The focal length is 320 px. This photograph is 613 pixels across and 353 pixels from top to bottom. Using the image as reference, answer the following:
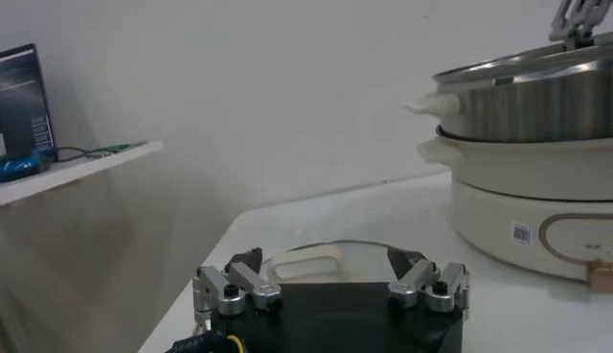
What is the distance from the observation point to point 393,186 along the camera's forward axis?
68.5 cm

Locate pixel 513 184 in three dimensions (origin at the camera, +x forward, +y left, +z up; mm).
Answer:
(312, -204, -5)

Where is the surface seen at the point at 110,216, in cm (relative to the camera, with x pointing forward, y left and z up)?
(81.4, 51.9, -9.6)

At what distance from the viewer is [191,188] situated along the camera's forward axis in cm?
77.0

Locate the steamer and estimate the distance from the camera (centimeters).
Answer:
(536, 96), 26.8 centimeters

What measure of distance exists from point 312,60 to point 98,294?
87.0cm

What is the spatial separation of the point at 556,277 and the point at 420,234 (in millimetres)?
172

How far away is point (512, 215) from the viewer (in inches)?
12.60

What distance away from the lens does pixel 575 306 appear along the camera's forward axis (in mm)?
284

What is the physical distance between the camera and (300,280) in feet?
1.140

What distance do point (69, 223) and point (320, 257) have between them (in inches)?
32.18

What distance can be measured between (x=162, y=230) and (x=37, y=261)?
0.402m

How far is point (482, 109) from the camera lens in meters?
0.315

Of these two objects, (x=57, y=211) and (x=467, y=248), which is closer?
(x=467, y=248)

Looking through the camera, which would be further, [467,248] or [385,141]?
[385,141]

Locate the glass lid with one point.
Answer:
(308,263)

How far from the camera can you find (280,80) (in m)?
0.680

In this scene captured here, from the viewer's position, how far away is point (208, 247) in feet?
2.655

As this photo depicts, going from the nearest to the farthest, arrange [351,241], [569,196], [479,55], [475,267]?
[569,196]
[475,267]
[351,241]
[479,55]
